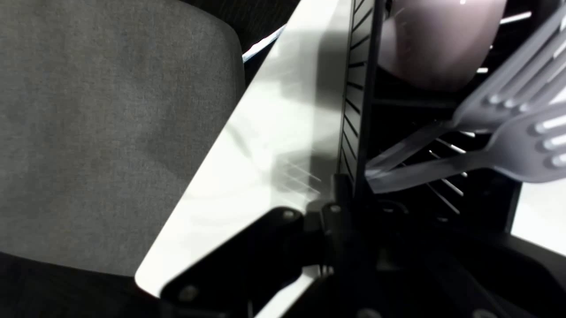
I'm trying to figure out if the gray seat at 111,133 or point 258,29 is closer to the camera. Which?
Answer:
The gray seat at 111,133.
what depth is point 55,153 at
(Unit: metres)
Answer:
0.545 m.
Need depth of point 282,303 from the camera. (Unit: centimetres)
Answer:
11.7 cm.
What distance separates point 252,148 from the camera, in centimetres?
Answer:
27.6 cm.
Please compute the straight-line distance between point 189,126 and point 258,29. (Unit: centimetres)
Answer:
48.1 cm.
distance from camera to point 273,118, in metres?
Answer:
0.268 m.
